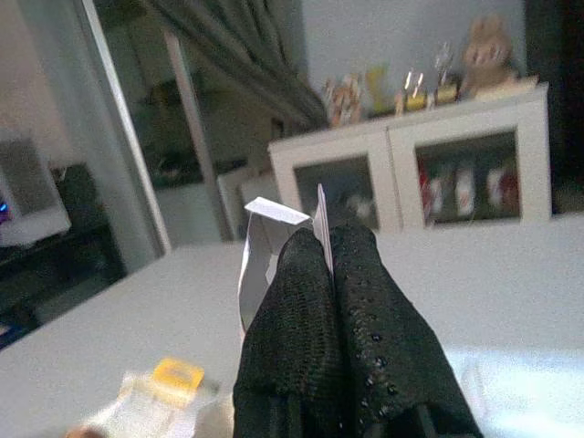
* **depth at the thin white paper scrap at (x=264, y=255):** 129 millimetres
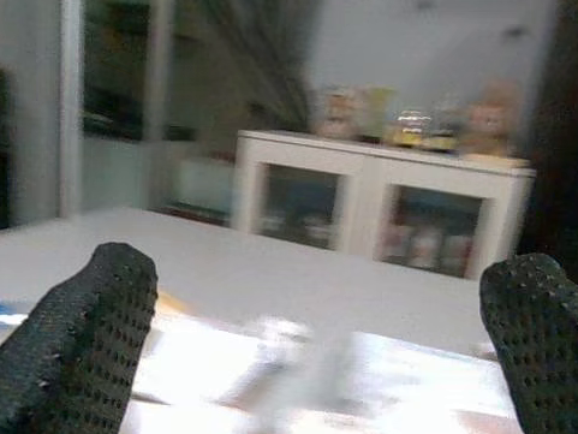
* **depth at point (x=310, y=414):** 374 millimetres
